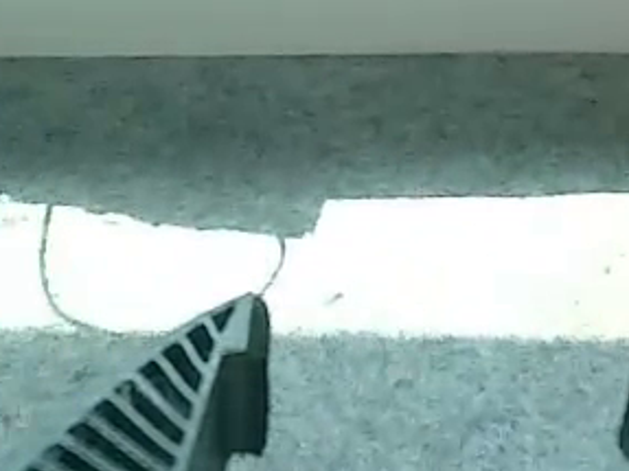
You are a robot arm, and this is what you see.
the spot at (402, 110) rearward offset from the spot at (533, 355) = 4.6 in
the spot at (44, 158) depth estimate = 17.4 in
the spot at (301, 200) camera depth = 16.4 in
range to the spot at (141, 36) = 19.7 in
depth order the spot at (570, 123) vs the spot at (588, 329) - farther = The spot at (570, 123)
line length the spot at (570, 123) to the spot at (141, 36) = 8.6 in
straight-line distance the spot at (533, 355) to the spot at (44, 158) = 9.0 in
